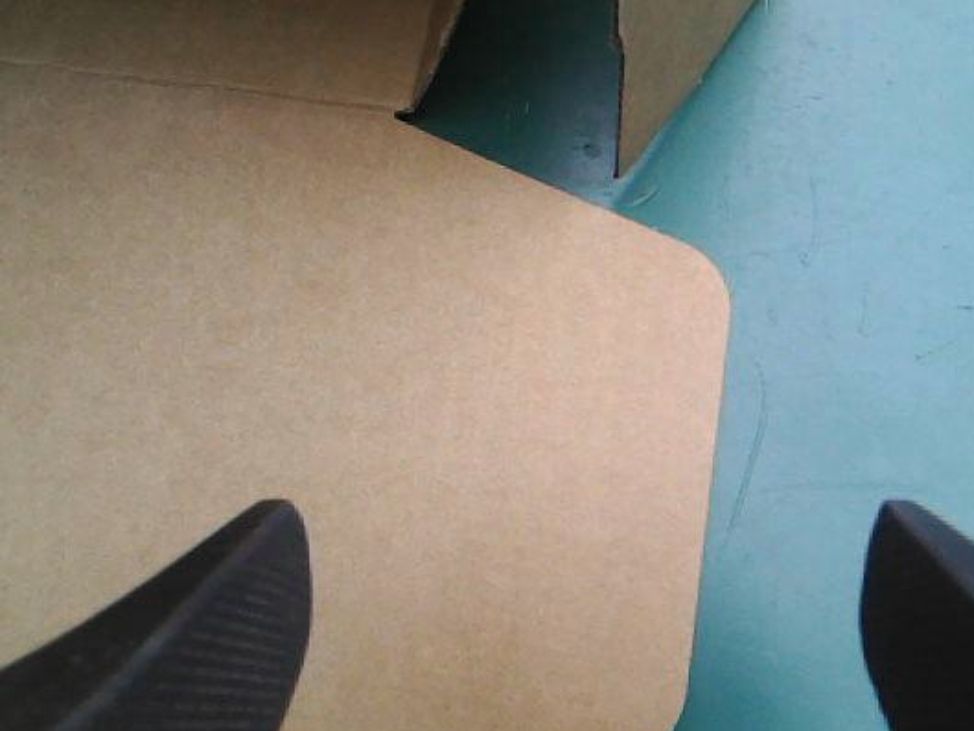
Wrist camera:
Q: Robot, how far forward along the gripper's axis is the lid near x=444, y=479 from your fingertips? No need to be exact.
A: Roughly 0.09 meters.
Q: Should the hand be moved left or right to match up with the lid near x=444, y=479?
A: Left.
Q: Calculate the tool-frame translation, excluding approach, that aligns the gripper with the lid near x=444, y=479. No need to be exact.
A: Left: 0.03 meters, down: 0.04 meters.
